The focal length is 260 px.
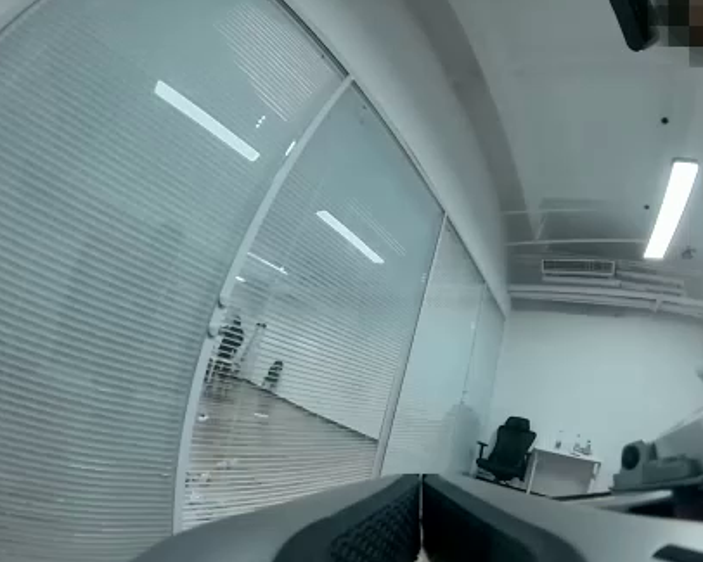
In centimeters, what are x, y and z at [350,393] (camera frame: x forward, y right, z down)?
(130.4, -2.1, 58.8)

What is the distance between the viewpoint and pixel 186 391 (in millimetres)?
787

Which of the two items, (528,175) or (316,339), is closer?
(316,339)

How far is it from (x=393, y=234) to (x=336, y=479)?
1.469m

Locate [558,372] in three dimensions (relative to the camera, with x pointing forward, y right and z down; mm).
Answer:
(2843, 2969, 1229)

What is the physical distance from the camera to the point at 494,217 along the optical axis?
3.070 meters

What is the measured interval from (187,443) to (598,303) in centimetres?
459.0

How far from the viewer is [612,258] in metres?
2.744

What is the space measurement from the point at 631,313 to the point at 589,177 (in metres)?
2.314

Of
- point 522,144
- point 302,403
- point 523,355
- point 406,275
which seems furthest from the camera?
point 523,355

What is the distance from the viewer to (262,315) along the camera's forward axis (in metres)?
1.022

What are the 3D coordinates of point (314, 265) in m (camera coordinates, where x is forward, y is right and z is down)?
(1.209, -0.166, -0.071)

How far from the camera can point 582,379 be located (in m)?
2.569

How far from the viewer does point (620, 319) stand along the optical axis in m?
2.609

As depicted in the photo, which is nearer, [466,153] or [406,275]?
[406,275]

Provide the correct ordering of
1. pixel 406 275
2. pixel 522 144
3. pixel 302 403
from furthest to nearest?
pixel 522 144 → pixel 406 275 → pixel 302 403

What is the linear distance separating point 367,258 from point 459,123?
76.32 inches

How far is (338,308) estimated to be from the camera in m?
1.288

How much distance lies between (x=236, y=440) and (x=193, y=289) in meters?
0.565

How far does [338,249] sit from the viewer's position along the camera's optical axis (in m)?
1.308

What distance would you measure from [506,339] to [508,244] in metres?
1.522

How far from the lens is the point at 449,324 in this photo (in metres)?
2.142

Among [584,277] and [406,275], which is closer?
[406,275]
